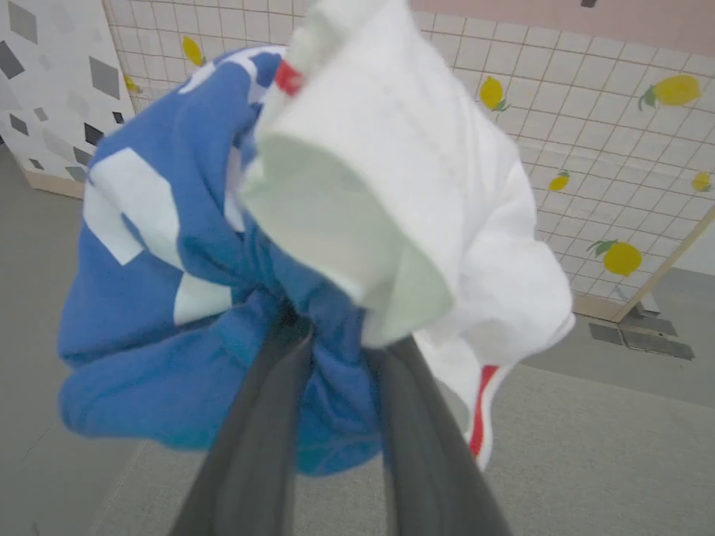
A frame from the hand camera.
**The spot at (94,36) and the spot at (658,276): how much farther off is the second one?**
16.0 cm

**Give the depth of the spot at (45,428) relative to the camera.**
64.2 cm

**What's the 3D distance the spot at (23,508) to the spot at (609,409)?**
89.0 cm

